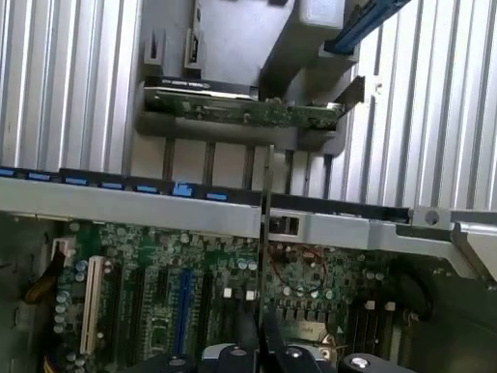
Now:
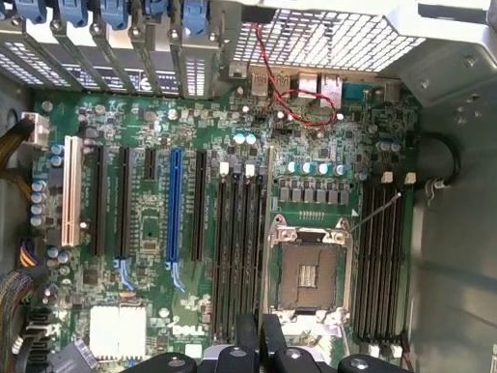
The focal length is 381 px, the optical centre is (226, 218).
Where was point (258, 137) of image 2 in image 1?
[259, 262]
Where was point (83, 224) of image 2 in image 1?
[100, 334]
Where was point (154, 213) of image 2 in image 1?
[163, 323]
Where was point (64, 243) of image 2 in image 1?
[82, 351]
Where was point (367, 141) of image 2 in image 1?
[355, 268]
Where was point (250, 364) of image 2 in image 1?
on the gripper
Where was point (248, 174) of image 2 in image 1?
[248, 298]
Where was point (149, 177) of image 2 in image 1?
[160, 292]
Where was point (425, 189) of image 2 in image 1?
[403, 316]
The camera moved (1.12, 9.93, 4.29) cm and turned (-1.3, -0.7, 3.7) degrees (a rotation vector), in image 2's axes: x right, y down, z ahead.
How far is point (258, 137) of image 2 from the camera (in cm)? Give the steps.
In image 1: (259, 262)
Lens distortion: small
Corrected for the turn = (259, 262) rotated by (1.3, 0.7, -3.7) degrees = (266, 251)
Shift in y = 251 − 137 = 114 px
Pixels from centre = 251 − 218 = 33 px
Depth = (focal length × move down − pixels from centre × move ahead) / shift = (381 × 9.93 − 33 × 4.29) / 114 = (3783.33 − 141.57) / 114 = 3641.76 / 114 = 31.9 cm
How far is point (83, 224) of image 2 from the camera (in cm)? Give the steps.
In image 1: (100, 334)
Lens distortion: small
Corrected for the turn = (100, 334) rotated by (1.3, 0.7, -3.7) degrees = (113, 332)
Shift in y = 332 − 224 = 108 px
Pixels from centre = 332 − 218 = 114 px
Depth = (focal length × move down − pixels from centre × move ahead) / shift = (381 × 9.93 − 114 × 4.29) / 108 = (3783.33 − 489.06) / 108 = 3294.27 / 108 = 30.5 cm
